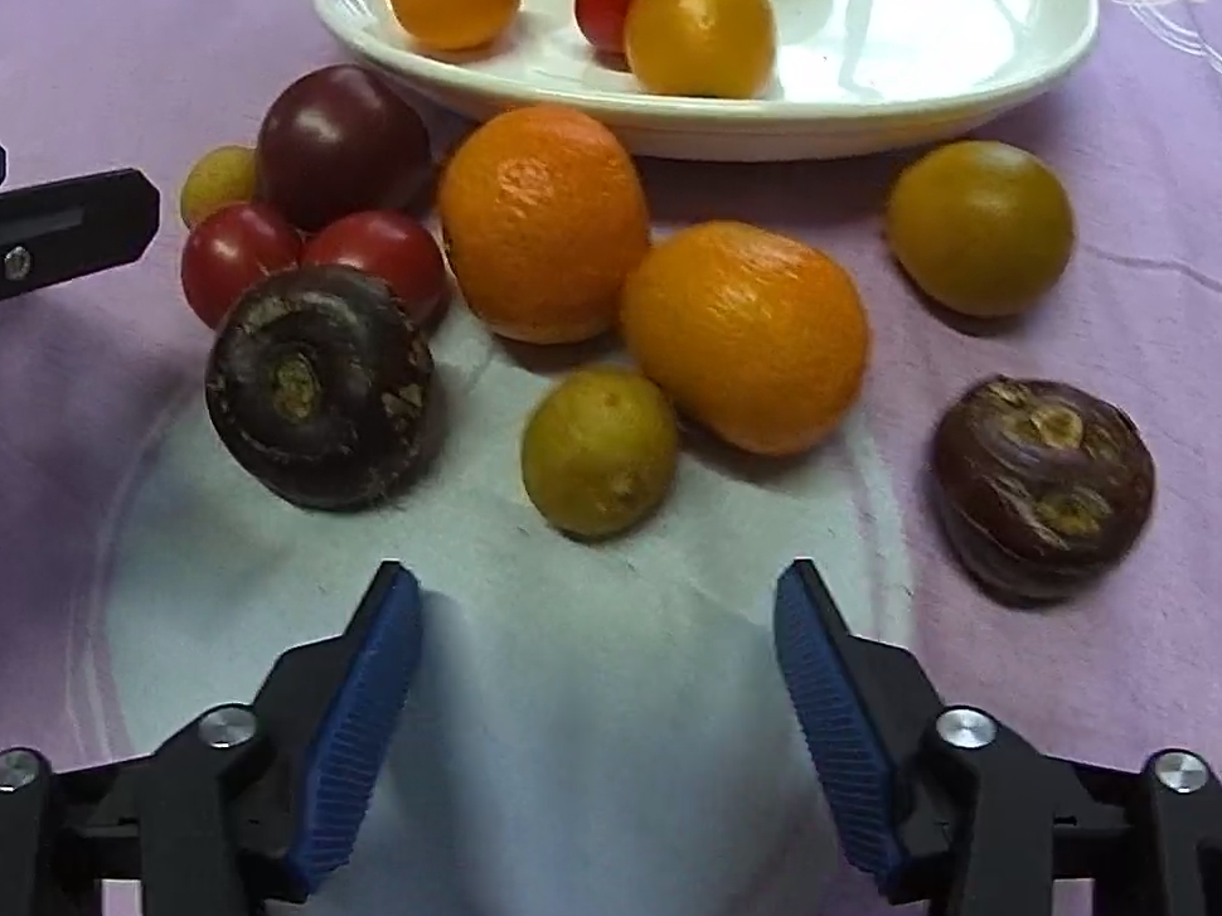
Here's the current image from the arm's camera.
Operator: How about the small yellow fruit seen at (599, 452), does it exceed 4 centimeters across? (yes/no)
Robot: no
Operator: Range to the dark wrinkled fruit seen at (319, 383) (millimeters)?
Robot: 125 millimeters
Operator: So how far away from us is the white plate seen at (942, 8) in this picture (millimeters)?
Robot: 220 millimeters
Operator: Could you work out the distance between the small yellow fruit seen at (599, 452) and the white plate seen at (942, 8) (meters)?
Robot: 0.204 meters
